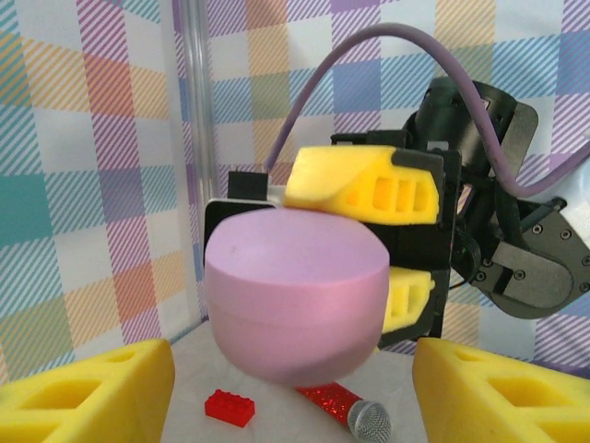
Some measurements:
To place a cup beside the red glitter microphone on the side away from the red block at x=231, y=406, should it go left or right of the red glitter microphone in the image?
=> Right.
Counting objects from the left edge of the photo, would the red glitter microphone be counted before the red block at x=231, y=406?
=> No.
